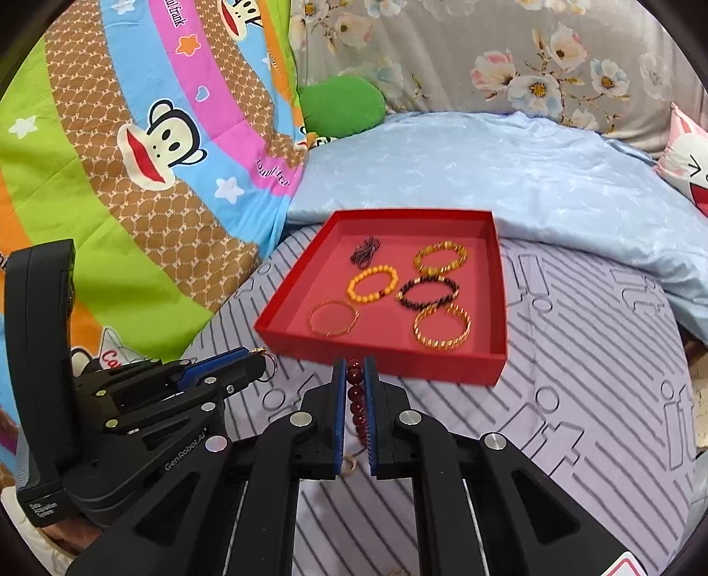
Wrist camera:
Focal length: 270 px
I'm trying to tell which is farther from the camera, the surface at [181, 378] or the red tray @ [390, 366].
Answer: red tray @ [390, 366]
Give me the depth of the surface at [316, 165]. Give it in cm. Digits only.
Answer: 65.0
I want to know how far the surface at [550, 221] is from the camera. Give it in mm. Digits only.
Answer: 314
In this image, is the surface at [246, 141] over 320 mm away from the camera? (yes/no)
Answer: yes
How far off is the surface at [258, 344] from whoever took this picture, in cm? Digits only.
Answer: 31.7
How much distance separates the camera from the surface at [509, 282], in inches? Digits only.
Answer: 11.8
